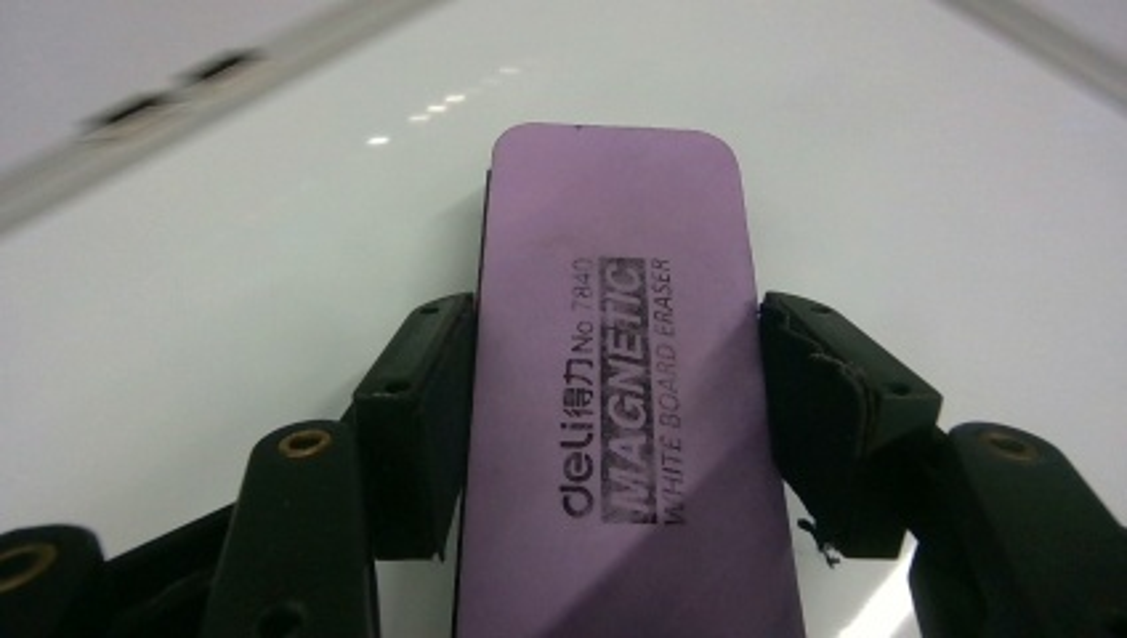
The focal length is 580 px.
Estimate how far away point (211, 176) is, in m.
0.149
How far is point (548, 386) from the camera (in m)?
0.086
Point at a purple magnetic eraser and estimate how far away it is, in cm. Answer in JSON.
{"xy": [628, 538], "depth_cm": 7.8}
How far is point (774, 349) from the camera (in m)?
0.087
